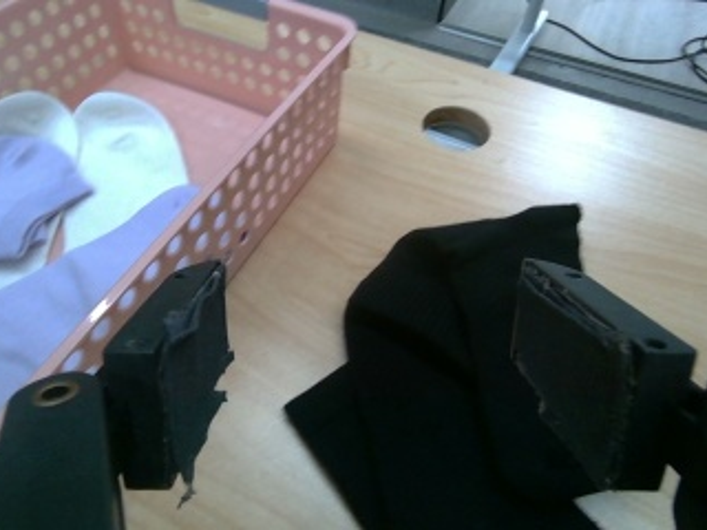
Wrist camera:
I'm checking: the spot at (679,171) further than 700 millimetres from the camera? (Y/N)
N.
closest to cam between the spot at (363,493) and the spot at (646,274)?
The spot at (363,493).
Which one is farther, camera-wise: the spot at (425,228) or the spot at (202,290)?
The spot at (425,228).
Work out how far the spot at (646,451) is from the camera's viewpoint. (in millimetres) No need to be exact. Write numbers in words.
Seventy-one millimetres.
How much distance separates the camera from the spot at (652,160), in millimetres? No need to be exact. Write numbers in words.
Three hundred forty-six millimetres.
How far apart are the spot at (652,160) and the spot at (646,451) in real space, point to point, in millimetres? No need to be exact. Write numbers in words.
Three hundred thirty-seven millimetres.
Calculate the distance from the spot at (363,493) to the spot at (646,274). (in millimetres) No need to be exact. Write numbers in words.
Two hundred eight millimetres.
